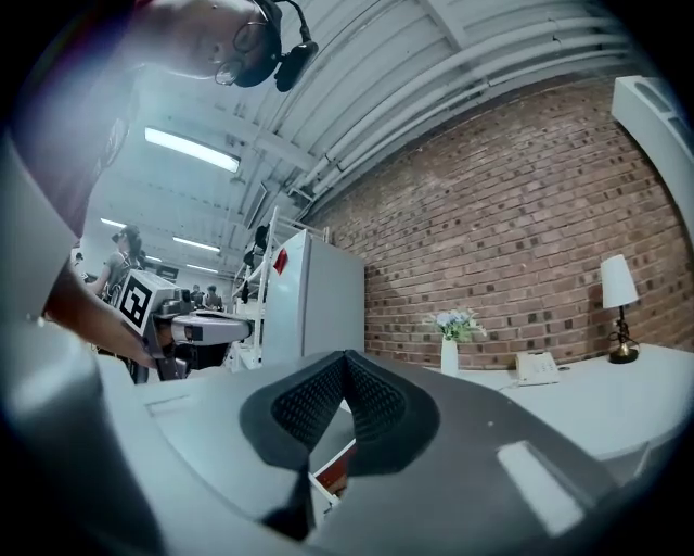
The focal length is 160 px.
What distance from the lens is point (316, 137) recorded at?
1.55 m

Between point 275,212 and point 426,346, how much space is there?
1.62m

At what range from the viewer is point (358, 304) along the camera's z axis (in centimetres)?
115.9

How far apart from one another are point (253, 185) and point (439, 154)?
8.457 feet

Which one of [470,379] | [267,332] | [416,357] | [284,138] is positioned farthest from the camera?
[284,138]

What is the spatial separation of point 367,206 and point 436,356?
1355 millimetres

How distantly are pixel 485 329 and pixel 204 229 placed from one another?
5.20 metres

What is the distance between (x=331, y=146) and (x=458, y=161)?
1435 mm

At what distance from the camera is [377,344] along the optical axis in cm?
112.2

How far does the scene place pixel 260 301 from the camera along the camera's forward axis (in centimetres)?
119.3

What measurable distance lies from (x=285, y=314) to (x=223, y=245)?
4.38 metres

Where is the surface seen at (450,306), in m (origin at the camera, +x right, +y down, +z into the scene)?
(0.579, 0.190, 0.821)

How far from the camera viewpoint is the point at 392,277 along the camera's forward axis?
1158mm

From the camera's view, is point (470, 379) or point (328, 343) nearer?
point (470, 379)

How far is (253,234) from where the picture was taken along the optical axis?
329.2 centimetres

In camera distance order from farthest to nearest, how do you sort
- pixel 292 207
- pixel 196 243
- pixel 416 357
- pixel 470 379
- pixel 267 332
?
pixel 196 243
pixel 292 207
pixel 267 332
pixel 416 357
pixel 470 379

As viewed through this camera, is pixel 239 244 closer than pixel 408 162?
No

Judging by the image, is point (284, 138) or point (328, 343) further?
point (284, 138)

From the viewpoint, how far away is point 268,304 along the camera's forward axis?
1.13m

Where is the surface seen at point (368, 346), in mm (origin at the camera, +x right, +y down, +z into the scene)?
(159, 565, 1181)

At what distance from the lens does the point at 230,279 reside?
4917 millimetres

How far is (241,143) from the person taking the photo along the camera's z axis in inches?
59.74

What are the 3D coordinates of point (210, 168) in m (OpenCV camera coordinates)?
(-2.055, -1.568, 1.794)
